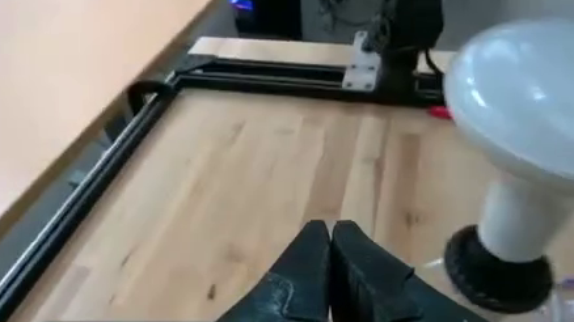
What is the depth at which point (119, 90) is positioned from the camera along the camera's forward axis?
79.6 cm

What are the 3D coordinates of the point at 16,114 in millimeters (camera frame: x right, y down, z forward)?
(-487, -84, 764)

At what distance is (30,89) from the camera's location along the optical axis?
2.707ft

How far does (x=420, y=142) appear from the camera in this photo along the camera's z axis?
596mm

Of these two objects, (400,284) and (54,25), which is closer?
(400,284)

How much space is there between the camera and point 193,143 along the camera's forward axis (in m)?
0.64

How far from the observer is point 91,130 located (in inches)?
28.69

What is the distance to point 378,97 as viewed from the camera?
0.66m

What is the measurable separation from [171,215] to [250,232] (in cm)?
10.9

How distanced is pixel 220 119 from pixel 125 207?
0.20 meters

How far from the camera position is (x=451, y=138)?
595 millimetres

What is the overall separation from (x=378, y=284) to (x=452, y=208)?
474 mm

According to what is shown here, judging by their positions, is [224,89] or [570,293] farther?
[224,89]

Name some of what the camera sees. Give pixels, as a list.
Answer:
- black socket (501,275)

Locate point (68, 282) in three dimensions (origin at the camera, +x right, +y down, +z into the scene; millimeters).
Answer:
(-245, 136, 475)

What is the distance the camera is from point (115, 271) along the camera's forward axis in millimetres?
480

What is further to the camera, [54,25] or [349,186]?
[54,25]

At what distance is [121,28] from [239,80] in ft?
1.47
